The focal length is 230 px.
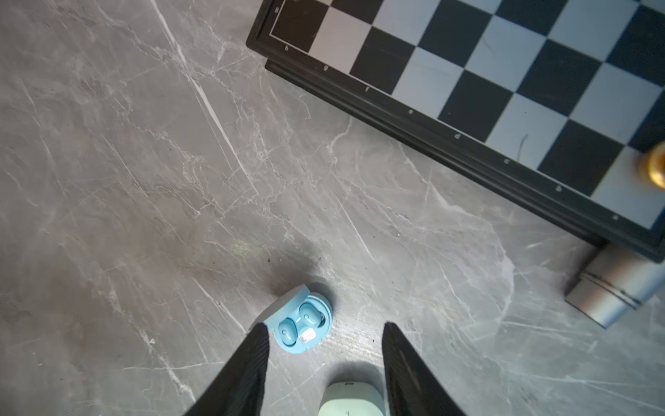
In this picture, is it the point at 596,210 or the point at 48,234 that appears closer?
the point at 596,210

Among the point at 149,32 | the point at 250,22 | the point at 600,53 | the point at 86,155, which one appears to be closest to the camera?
the point at 600,53

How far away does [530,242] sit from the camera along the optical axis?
0.622 ft

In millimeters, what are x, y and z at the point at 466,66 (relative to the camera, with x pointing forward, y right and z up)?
(160, 97, 87)

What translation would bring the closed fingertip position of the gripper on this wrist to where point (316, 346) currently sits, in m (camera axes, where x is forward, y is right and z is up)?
(0.134, -0.007, -0.083)

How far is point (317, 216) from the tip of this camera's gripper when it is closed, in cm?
13.3

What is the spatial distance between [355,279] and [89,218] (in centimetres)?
31.7

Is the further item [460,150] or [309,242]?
[309,242]

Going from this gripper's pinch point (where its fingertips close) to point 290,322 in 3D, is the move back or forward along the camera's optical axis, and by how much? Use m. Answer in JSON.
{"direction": "forward", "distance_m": 0.118}

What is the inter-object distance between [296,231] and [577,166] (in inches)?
8.32

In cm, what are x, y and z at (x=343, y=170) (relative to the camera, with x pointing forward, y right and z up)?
(21.6, 1.7, 2.7)

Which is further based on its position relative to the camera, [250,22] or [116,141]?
[116,141]

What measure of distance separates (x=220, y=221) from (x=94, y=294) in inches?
7.56

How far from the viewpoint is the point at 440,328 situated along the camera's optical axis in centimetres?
20.6

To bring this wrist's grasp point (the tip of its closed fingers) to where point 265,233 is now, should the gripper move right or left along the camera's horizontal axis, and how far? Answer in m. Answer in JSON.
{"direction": "left", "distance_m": 0.058}

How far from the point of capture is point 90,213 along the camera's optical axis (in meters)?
0.28

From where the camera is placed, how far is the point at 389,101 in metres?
0.17

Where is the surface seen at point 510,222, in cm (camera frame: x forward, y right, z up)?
(19.2, 15.3, -1.6)

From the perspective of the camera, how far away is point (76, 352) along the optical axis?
28.9cm

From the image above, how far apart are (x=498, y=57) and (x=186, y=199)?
0.29 meters

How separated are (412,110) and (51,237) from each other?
43.3cm

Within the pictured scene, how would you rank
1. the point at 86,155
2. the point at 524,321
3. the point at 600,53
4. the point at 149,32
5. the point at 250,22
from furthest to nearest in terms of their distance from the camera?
the point at 86,155
the point at 149,32
the point at 250,22
the point at 524,321
the point at 600,53

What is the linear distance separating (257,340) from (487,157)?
173 mm

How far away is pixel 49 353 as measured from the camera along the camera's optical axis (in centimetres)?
29.8

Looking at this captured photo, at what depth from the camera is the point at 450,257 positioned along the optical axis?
202 millimetres

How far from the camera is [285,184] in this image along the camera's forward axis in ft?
0.74

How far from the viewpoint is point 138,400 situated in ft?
0.90
